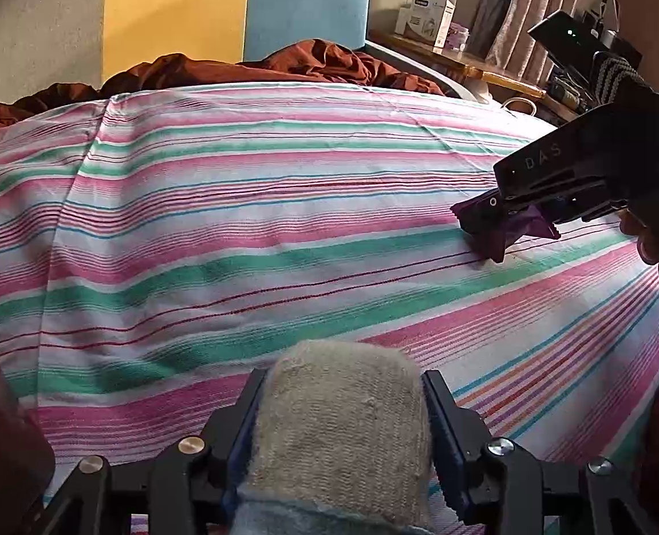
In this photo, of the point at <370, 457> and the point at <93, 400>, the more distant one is the point at <93, 400>.
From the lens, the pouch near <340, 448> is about 0.080 m away.
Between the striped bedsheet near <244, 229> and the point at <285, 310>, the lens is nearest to the point at <285, 310>.
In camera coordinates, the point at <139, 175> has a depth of 0.221 m.
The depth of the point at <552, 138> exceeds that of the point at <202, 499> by 0.066 m.
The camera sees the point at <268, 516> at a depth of 0.065 m.
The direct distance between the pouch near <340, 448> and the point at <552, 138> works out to 0.149 m.
